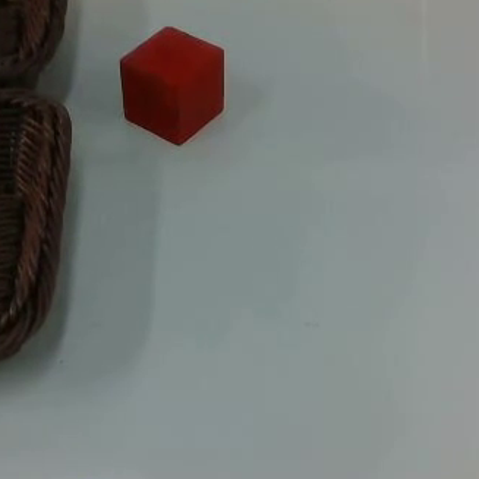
The breadth of the red cube is about 7.8 centimeters.
